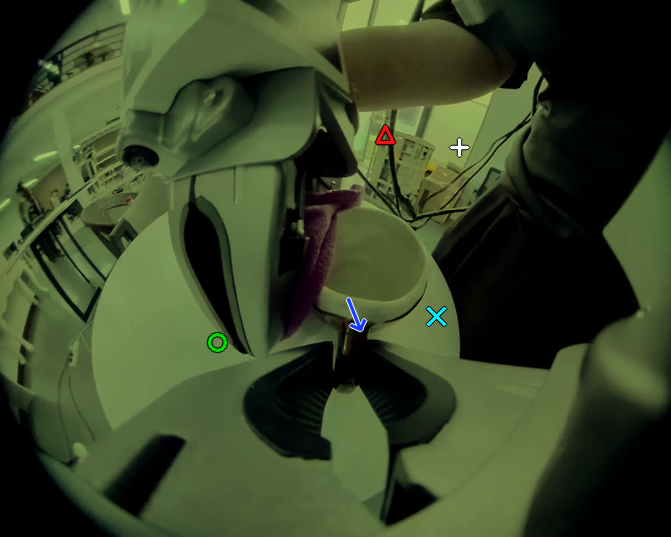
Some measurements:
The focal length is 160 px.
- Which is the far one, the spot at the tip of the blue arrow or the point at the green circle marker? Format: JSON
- {"estimate": "point at the green circle marker"}
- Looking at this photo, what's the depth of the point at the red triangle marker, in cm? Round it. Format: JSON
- {"estimate_cm": 150}
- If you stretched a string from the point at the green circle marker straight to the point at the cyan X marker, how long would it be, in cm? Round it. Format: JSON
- {"estimate_cm": 25}
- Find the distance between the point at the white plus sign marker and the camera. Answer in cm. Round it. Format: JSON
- {"estimate_cm": 181}
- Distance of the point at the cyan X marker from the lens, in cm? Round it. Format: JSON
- {"estimate_cm": 19}
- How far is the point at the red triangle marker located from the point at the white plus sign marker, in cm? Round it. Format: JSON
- {"estimate_cm": 147}
